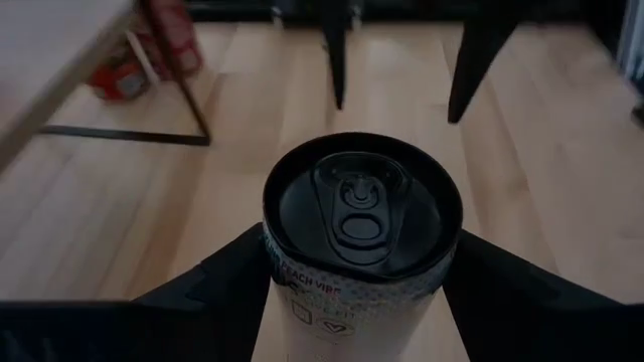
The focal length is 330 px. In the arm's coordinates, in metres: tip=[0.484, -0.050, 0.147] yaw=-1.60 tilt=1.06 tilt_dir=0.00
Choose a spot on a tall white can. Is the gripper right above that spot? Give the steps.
Tall white can: at (359, 236)
Going straight down, the gripper lands at: (354, 240)
Gap right in the picture ≈ 0.000 m
Gap up in the picture ≈ -0.013 m
Picture right, in the arm's axes = (cos(yaw), sin(yaw)) = (cos(-1.60), sin(-1.60)) = (-0.029, -1.000)
Picture up, in the arm's axes = (-sin(yaw), cos(yaw)) = (1.000, -0.029)
Move = gap right × picture right + gap up × picture up = 0.000 × (-0.029, -1.000) + (-0.013) × (1.000, -0.029) = (-0.013, 0.000) m
Goal = tip + move = (0.484, -0.050) + (-0.013, 0.000) = (0.471, -0.050) m
Length of the move = √((-0.013)² + 0.000²) = 0.013 m
Lined up (within 0.02 m)? 0.013 < 0.02, so yes
